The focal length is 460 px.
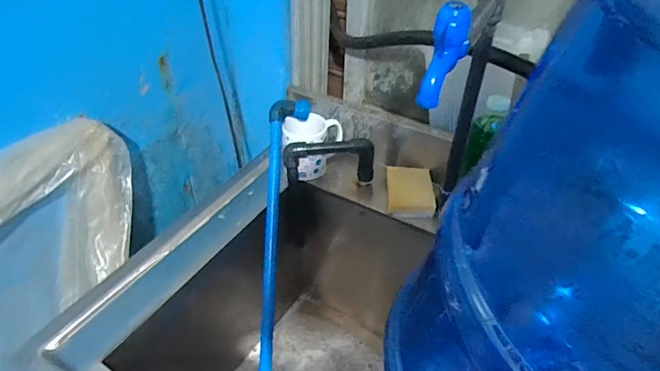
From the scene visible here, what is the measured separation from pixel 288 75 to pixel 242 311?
495 mm

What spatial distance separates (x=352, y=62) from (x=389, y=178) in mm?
280

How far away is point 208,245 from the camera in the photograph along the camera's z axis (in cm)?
71.5

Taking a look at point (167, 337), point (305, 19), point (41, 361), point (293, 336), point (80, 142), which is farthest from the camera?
point (293, 336)

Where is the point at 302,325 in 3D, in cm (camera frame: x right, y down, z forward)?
(-5.8, 30.0, 98.0)

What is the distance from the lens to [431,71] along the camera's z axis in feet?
1.323

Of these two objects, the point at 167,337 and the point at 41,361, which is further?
the point at 167,337

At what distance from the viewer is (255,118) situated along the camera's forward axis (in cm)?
101.6

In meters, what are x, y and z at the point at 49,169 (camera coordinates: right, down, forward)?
(-0.406, -0.023, 0.661)

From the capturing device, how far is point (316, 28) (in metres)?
0.912

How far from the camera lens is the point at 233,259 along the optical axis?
3.057 ft

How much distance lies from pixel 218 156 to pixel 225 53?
0.738ft

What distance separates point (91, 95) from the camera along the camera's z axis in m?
0.723

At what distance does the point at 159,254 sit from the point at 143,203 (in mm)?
232

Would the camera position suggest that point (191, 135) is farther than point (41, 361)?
Yes

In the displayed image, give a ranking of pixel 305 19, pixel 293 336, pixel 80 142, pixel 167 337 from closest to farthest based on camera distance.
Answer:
pixel 80 142 < pixel 167 337 < pixel 305 19 < pixel 293 336

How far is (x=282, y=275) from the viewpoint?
1013 millimetres

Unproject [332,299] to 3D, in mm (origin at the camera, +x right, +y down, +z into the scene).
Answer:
(5, 257, 1030)

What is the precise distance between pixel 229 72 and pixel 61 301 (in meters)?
0.532

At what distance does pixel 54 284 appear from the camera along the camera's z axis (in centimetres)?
76.9

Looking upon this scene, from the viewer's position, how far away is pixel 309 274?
1040mm

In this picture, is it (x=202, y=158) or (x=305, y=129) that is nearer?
(x=305, y=129)

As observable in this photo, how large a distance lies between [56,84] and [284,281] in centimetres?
58.1
